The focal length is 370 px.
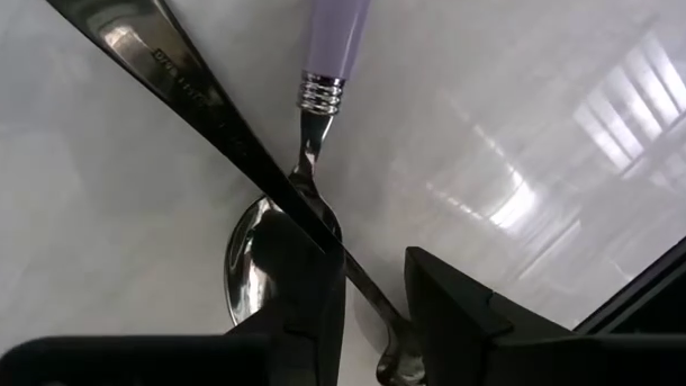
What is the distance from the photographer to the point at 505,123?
14.4 cm

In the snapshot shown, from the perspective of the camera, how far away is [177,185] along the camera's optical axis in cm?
11.7

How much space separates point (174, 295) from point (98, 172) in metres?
0.053

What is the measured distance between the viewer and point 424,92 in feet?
0.420

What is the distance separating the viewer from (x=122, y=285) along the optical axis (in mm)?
129

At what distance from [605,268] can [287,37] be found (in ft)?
0.710

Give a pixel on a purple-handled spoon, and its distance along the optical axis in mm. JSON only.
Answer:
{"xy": [315, 141], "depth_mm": 115}

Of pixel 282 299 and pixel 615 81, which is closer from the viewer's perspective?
pixel 282 299

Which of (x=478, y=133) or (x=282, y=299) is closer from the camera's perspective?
(x=282, y=299)

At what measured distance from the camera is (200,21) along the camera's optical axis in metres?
0.098

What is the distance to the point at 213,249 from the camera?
131 millimetres

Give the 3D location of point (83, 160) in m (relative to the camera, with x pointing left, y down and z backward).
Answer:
(0.078, -0.010, -0.108)

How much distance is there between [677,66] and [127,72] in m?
0.211

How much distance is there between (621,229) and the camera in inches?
7.76

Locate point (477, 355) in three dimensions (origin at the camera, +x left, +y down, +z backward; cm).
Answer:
(-2.3, 2.7, -6.1)

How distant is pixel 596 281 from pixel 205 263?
21.7 centimetres

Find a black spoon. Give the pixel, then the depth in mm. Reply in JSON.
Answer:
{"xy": [191, 88], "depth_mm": 101}

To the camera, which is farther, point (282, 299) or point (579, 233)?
point (579, 233)

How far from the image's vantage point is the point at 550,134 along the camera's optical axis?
6.05 inches
